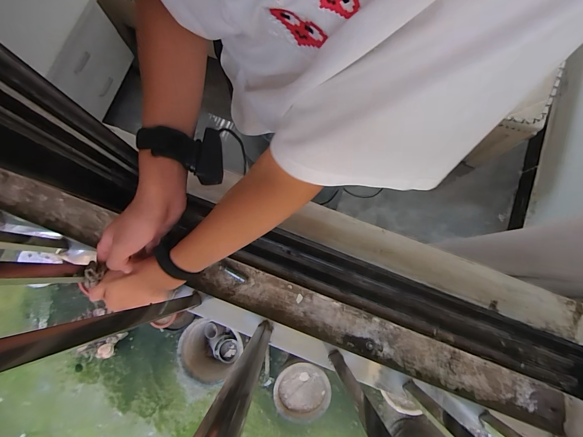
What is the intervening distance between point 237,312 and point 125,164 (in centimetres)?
29.9

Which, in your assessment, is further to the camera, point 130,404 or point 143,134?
point 130,404

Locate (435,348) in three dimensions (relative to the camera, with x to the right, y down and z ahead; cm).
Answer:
(25.2, 22.7, 50.3)

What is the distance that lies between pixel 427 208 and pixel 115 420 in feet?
6.84

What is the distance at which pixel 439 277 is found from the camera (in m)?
0.53

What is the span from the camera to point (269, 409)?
1687 mm

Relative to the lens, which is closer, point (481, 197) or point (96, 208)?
point (96, 208)

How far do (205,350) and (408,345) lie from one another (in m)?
1.45

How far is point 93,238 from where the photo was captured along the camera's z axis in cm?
53.5

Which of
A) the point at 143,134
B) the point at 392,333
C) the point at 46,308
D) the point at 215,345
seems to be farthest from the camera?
the point at 46,308

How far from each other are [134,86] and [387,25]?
1.51 m

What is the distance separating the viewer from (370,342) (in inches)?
19.68

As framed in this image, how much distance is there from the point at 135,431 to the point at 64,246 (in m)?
1.76

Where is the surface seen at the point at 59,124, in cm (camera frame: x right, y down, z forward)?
(-20.2, -8.2, 25.1)

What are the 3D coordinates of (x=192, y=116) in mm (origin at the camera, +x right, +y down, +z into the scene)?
(-123, -126, 357)

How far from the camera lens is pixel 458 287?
52.5cm

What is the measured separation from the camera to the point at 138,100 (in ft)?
4.43

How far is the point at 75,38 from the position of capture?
3.283 feet

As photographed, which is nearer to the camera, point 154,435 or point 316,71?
point 316,71

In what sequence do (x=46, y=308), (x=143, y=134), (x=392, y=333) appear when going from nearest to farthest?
(x=143, y=134) < (x=392, y=333) < (x=46, y=308)

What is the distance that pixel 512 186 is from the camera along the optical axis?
1332mm

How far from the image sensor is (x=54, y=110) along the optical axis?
9.31 inches

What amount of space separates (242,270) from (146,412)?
5.768 ft
